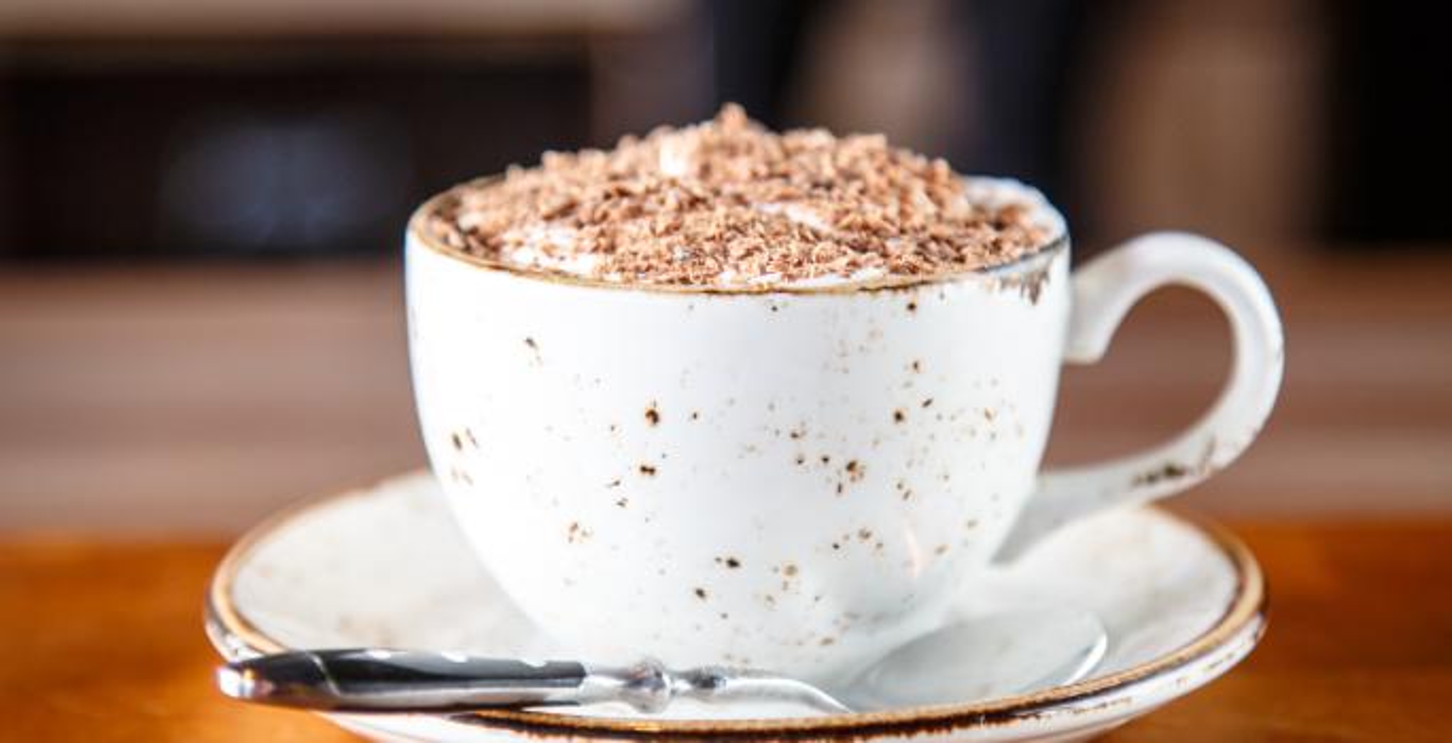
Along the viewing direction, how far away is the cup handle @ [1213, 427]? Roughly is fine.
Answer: About 17 in.
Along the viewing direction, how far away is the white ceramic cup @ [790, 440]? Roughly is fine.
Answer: About 15 in.
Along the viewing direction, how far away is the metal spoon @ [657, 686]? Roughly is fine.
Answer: About 15 in.
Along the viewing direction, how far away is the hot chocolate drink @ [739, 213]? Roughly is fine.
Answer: About 16 in.
